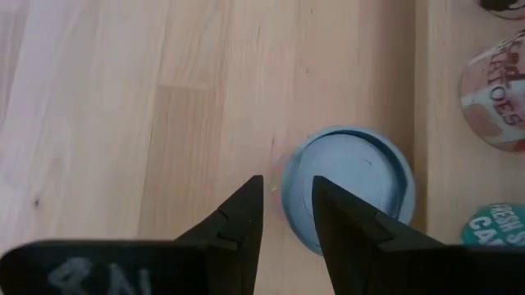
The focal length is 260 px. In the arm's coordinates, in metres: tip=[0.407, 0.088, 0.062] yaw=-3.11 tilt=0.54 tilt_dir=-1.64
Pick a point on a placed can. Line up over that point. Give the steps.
Placed can: pixel (493, 79)
Spot straight below the gripper: (272, 193)
Gap right in the picture ≈ 0.104 m
Gap up in the picture ≈ 0.055 m
Picture right, in the arm's axes = (cos(yaw), sin(yaw)) = (cos(-3.11), sin(-3.11)) = (-1.000, -0.032)
Picture up, in the arm's axes = (-sin(yaw), cos(yaw)) = (0.032, -1.000)
Move = gap right × picture right + gap up × picture up = 0.104 × (-1.000, -0.032) + 0.055 × (0.032, -1.000) = (-0.102, -0.058) m
Target = tip + move = (0.407, 0.088) + (-0.102, -0.058) = (0.305, 0.030) m
Length of the move = √((-0.102)² + (-0.058)²) = 0.117 m
Already lined up (within 0.02 m)? 0.117 ≥ 0.02, so no
